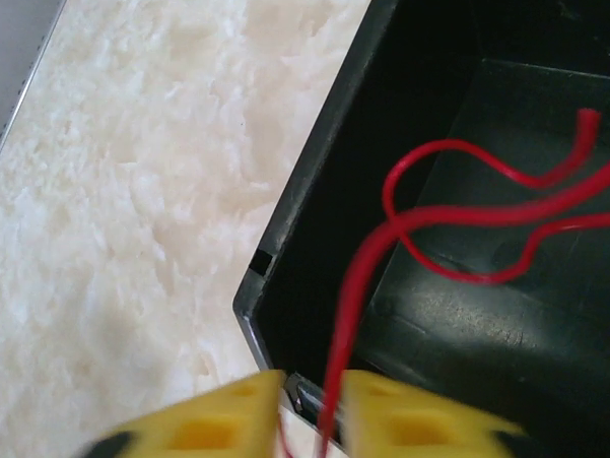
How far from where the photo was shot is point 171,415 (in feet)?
0.225

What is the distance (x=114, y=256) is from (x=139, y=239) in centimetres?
2.9

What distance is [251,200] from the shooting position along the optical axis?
0.758 feet

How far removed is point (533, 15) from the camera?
0.446ft

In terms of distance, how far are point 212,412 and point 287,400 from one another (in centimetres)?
8.6

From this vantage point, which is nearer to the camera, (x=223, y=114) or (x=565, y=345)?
(x=565, y=345)

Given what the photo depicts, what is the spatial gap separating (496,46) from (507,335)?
11.5 centimetres

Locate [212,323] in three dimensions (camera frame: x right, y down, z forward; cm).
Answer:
(-5.3, 5.4, 22.8)

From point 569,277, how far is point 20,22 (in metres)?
0.606

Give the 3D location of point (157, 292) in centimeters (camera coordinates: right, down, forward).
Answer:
(-9.4, 4.1, 25.6)

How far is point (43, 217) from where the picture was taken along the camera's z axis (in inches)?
13.78

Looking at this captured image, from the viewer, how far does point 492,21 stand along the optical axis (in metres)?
0.148

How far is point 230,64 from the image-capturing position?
263 millimetres

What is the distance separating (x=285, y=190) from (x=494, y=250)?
0.299 feet

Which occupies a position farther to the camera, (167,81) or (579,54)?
(167,81)

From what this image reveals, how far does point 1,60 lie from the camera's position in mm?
479

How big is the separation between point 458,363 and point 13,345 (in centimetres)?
35.7

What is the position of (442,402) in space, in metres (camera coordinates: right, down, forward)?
(0.025, 0.032, 0.072)

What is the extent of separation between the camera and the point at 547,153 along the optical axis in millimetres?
154

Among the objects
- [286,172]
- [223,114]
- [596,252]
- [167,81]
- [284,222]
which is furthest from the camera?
[167,81]

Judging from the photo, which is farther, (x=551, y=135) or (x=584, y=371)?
(x=551, y=135)

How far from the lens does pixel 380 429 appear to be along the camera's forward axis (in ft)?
0.211

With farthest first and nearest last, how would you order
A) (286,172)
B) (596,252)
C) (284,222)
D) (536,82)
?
(286,172)
(536,82)
(596,252)
(284,222)
